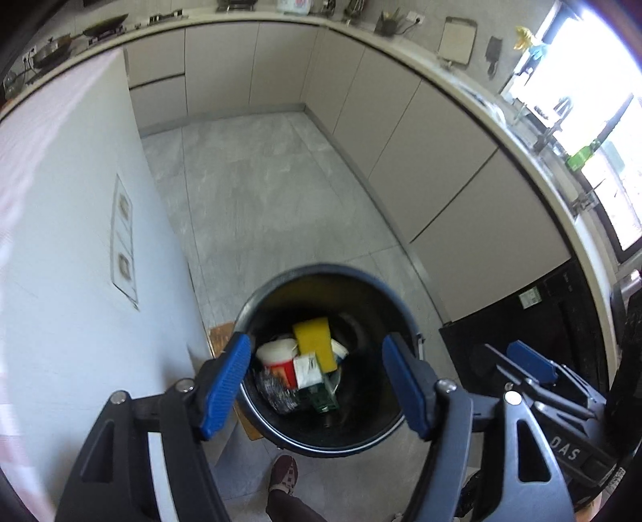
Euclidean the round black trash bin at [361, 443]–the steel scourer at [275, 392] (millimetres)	161
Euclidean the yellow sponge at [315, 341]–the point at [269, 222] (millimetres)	826
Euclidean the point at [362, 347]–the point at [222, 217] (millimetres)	939
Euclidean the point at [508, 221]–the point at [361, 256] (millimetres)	704
